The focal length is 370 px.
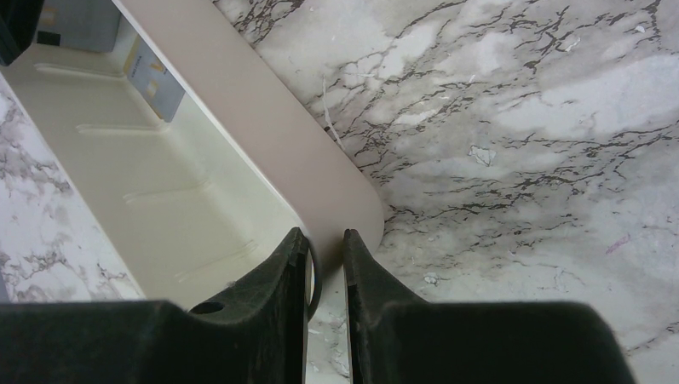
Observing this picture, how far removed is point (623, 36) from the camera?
0.453ft

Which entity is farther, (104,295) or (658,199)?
(104,295)

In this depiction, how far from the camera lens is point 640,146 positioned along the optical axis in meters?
0.142

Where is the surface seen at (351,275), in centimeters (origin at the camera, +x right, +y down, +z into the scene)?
(0.3, 2.1, 9.5)

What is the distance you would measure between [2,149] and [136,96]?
0.916 ft

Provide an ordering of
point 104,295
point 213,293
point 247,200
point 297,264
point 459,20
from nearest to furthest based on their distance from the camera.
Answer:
point 297,264 → point 459,20 → point 213,293 → point 247,200 → point 104,295

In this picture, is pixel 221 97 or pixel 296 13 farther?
pixel 296 13

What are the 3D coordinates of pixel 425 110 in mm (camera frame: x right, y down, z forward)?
(42, -40, 179)

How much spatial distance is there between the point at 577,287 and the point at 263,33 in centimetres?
20.9

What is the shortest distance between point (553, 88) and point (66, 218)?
433 mm

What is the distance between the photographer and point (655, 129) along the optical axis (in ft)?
0.455

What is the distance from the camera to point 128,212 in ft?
0.654

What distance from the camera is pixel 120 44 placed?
0.268 metres

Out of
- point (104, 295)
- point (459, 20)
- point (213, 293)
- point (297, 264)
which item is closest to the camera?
point (297, 264)

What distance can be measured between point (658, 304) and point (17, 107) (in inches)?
21.11

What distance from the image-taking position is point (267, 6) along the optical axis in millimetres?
212

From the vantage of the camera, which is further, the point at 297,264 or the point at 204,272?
the point at 204,272

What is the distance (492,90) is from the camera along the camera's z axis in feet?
0.536

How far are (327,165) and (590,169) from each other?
4.38 inches

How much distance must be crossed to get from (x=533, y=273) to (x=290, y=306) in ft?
0.429

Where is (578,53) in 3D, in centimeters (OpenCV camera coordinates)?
(9.5, -5.6, 14.6)

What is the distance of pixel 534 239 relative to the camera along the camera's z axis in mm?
166

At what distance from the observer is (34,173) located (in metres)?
0.386
